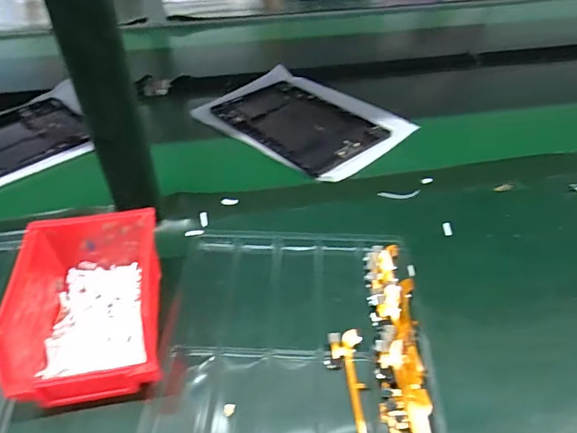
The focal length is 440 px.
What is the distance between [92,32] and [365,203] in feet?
1.045

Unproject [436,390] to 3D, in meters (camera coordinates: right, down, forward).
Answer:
(0.116, 0.137, 0.347)

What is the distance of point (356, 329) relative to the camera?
37.9 cm

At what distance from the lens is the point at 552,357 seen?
372mm

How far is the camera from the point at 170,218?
0.484 m

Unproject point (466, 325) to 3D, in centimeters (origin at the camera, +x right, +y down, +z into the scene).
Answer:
(15.9, 9.8, 39.5)

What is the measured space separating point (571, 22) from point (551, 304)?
1549 millimetres

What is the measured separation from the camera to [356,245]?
1.494ft

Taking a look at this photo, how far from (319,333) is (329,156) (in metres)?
0.276

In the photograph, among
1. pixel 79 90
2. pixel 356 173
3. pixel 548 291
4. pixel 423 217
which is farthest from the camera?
pixel 356 173

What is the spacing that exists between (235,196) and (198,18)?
78.0 centimetres

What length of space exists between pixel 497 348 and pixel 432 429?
10.3cm

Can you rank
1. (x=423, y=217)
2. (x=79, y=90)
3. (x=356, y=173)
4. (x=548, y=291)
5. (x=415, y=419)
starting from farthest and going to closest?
(x=356, y=173), (x=423, y=217), (x=548, y=291), (x=79, y=90), (x=415, y=419)

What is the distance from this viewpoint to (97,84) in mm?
383

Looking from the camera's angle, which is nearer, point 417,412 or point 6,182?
point 417,412

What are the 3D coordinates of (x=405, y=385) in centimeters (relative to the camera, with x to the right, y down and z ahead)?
(9.0, 13.1, 34.3)

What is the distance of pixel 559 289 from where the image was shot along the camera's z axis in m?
0.424

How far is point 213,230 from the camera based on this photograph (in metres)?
0.479

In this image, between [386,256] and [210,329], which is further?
[386,256]

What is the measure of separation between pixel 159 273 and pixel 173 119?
44.0 centimetres

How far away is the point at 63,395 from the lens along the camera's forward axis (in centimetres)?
32.1

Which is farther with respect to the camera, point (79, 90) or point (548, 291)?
point (548, 291)

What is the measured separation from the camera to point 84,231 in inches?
15.96
